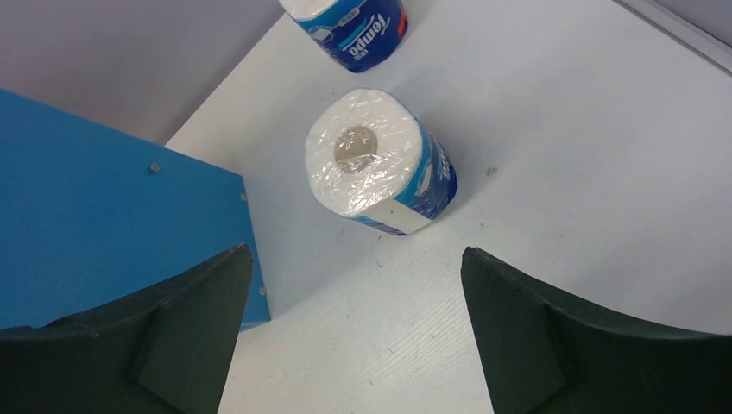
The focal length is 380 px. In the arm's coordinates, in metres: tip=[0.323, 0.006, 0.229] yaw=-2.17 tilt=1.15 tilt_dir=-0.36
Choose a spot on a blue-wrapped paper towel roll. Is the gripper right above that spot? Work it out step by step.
Blue-wrapped paper towel roll: at (377, 163)
Going straight down, the gripper lands at: (474, 273)
Offset right in the picture ≈ -0.045 m
Offset up in the picture ≈ 0.080 m
Picture right, in the arm's axes = (cos(yaw), sin(yaw)) = (cos(-2.17), sin(-2.17)) = (-0.564, -0.826)
Picture up, in the arm's axes = (-sin(yaw), cos(yaw)) = (0.826, -0.564)
Move = offset right · picture right + offset up · picture up = -0.045 · (-0.564, -0.826) + 0.080 · (0.826, -0.564) = (0.091, -0.008) m
Goal = tip + move = (0.323, 0.006) + (0.091, -0.008) = (0.414, -0.002) m
Length of the move = √(0.091² + (-0.008)²) = 0.091 m
Lined up (within 0.02 m)? 0.091 ≥ 0.02, so no
